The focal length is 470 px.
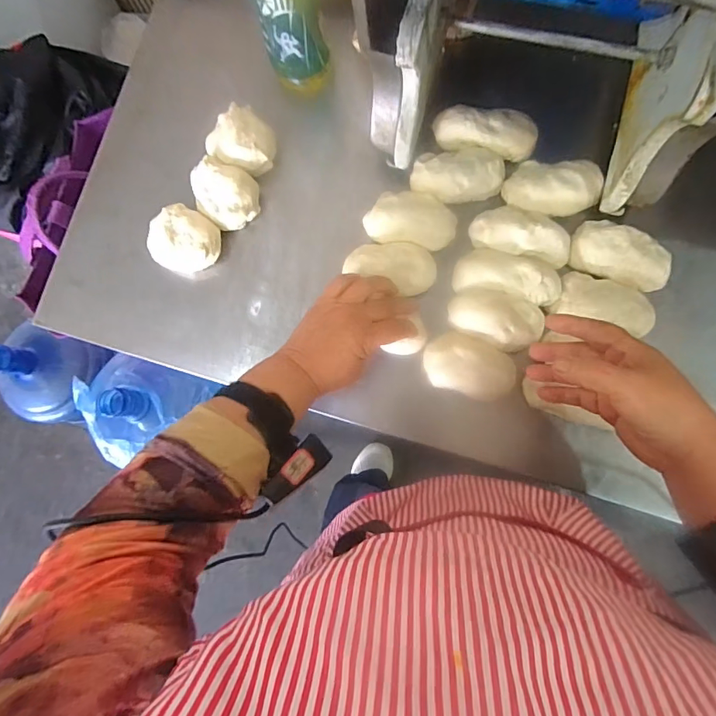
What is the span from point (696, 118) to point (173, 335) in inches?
19.96

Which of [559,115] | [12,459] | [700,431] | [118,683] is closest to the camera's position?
[118,683]

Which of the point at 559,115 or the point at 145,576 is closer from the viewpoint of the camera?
the point at 145,576

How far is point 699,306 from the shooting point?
49.1 centimetres

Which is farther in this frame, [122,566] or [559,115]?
[559,115]

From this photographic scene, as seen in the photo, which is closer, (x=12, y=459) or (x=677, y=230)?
(x=677, y=230)

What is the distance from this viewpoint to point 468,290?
0.482 meters

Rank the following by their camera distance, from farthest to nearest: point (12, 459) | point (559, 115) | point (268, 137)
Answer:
point (12, 459) > point (559, 115) > point (268, 137)

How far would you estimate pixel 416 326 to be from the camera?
1.548ft

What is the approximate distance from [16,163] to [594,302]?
0.972 m

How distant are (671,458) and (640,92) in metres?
0.348

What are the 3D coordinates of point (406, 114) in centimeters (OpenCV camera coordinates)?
(4.6, -23.0, 44.5)

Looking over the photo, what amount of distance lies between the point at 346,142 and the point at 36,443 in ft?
4.170

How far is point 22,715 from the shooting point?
7.27 inches

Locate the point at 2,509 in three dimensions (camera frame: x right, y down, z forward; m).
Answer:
(-0.983, 0.419, 1.303)

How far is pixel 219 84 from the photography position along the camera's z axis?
22.05 inches

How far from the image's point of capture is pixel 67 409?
1.011 m

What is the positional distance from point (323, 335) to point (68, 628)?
265mm

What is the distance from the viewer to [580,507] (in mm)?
371

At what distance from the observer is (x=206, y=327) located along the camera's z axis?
52.6 cm

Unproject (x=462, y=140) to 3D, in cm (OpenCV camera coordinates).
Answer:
(11.0, -22.9, 49.6)

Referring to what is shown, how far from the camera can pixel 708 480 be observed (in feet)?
0.950

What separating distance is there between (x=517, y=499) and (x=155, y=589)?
283 millimetres
